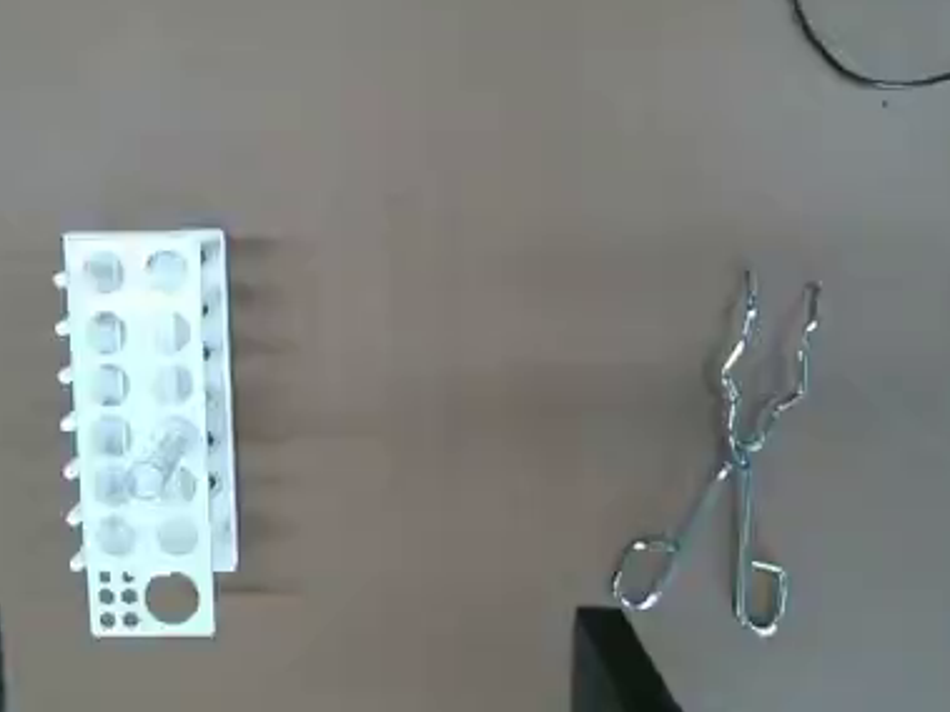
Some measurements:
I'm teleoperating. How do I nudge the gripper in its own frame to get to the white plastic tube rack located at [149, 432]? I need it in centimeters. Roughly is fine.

10 centimeters to the left, 7 centimeters down and 36 centimeters forward

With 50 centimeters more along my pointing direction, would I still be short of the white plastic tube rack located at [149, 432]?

no

